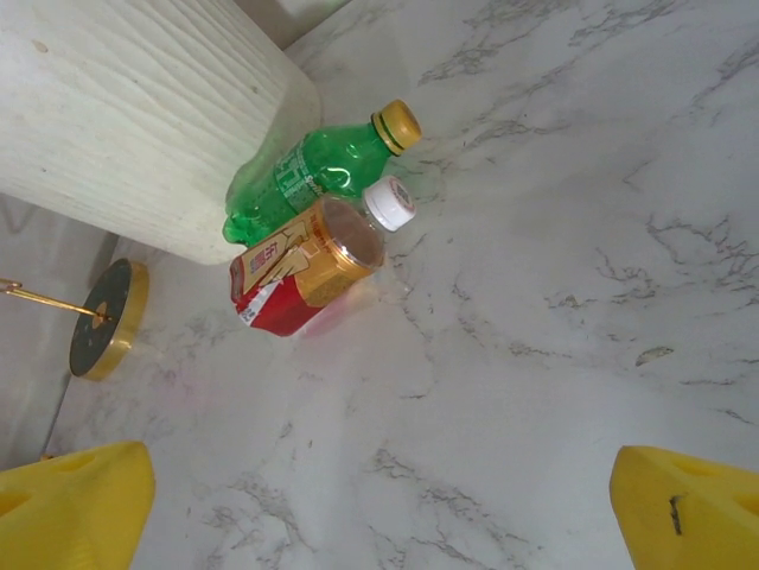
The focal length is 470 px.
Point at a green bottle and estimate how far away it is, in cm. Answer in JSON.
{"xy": [338, 160], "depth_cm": 30.3}
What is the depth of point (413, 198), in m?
0.314
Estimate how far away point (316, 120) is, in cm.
42.0
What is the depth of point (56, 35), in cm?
26.7
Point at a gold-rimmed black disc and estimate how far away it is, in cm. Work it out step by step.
Position in the image: (101, 341)
Opposite edges: (88, 377), (130, 261)
Apparent size = sqrt((130 - 88)**2 + (377 - 261)**2) = 123 px
True size ~ 14.3 cm
Distance = focal length * true size / apparent size = 470 * 14.3 / 123 = 54.6 cm
